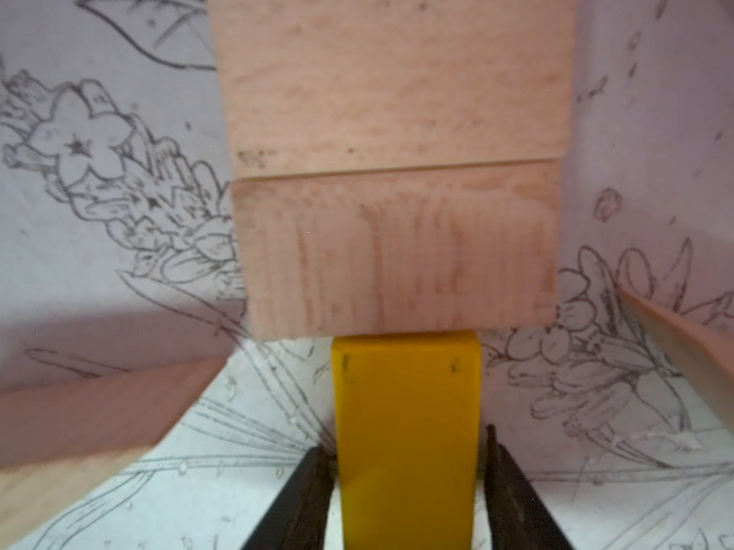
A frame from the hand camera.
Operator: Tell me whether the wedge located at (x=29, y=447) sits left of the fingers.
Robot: yes
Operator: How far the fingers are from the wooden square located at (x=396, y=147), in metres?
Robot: 0.074 metres
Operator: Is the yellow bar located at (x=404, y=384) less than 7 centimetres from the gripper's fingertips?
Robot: yes
